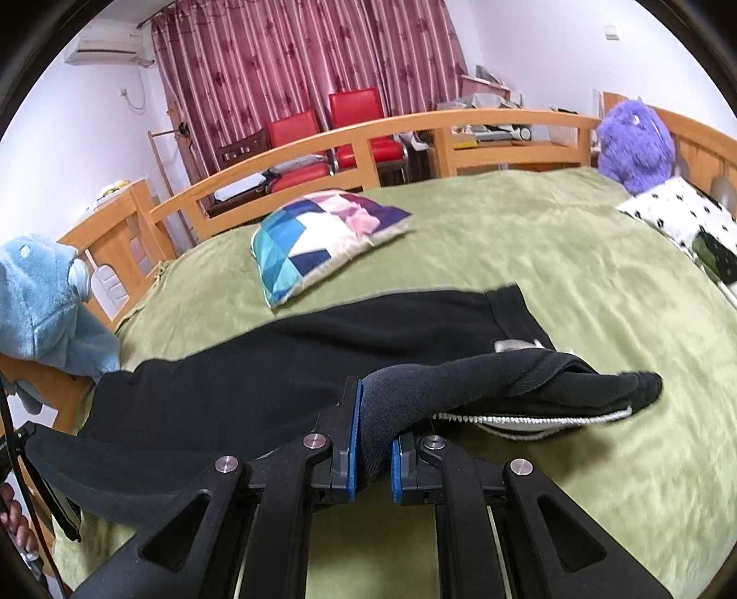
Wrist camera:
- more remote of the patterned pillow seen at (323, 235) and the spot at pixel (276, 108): spot at pixel (276, 108)
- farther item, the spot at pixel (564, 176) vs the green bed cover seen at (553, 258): spot at pixel (564, 176)
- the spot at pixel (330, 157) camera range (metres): 1.513
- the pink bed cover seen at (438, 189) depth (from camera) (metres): Not in the image
